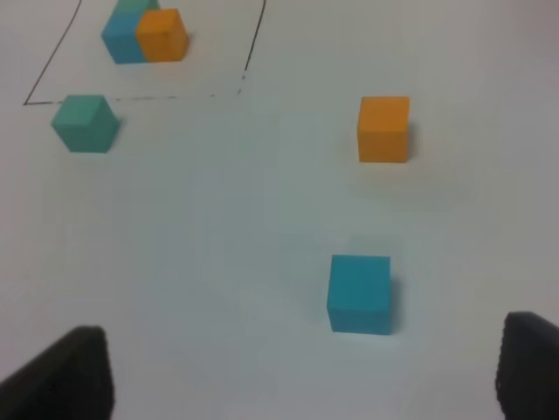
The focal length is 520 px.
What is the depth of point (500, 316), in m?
0.364
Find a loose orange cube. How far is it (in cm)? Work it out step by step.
Location: (383, 129)
Endpoints: (382, 162), (383, 96)
Span in the image = sqrt((383 - 382)^2 + (162 - 96)^2) = 66 px
True span: about 5.6 cm
Depth = focal length * true span / span in the image = 520 * 5.6 / 66 = 44.1 cm
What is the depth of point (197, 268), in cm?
43.5
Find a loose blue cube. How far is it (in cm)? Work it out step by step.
Location: (360, 293)
Endpoints: (359, 332), (362, 256)
Span in the image = sqrt((362 - 359)^2 + (332 - 256)^2) = 76 px
True span: about 5.4 cm
Depth = focal length * true span / span in the image = 520 * 5.4 / 76 = 36.9 cm
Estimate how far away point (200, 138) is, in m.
0.531
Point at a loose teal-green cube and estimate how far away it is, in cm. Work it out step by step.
Location: (85, 122)
Endpoints: (51, 123), (119, 123)
Span in the image = 119 - 51 = 68 px
True span: about 6.6 cm
Depth = focal length * true span / span in the image = 520 * 6.6 / 68 = 50.5 cm
